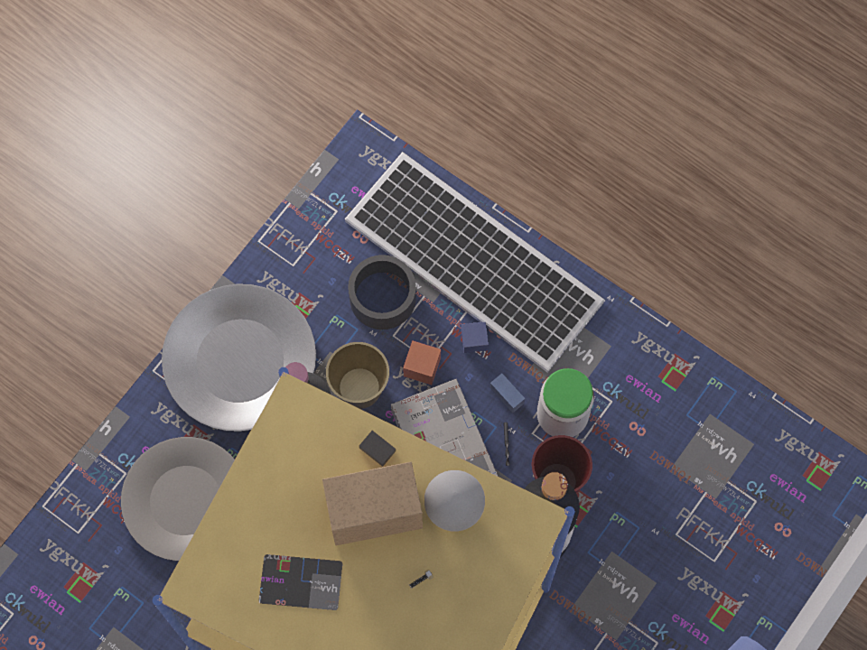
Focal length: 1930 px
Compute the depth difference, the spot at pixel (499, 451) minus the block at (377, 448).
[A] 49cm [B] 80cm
A
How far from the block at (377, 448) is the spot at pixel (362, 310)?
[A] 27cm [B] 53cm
B
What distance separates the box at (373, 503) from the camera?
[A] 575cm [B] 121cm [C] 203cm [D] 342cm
C
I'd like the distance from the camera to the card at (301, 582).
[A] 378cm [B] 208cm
B
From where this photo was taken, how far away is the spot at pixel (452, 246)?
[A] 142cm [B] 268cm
B
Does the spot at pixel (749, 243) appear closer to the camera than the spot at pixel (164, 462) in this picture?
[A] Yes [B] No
B
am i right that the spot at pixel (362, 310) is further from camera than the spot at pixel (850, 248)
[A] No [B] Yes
A
